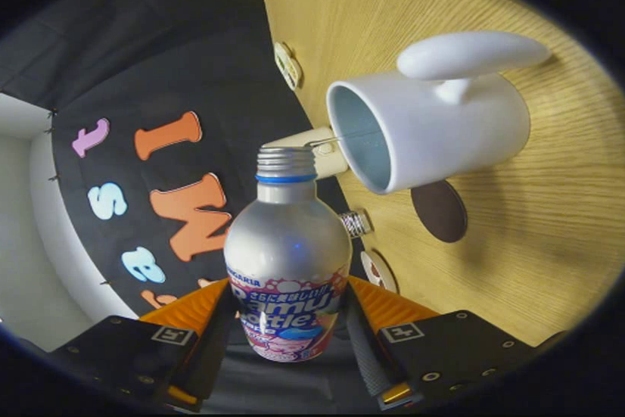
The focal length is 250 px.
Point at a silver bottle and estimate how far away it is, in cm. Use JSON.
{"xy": [289, 241], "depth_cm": 10.0}
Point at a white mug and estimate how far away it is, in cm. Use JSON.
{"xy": [430, 119], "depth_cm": 6.6}
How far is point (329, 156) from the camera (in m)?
0.413
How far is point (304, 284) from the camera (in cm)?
10.0
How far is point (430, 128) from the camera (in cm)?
6.7
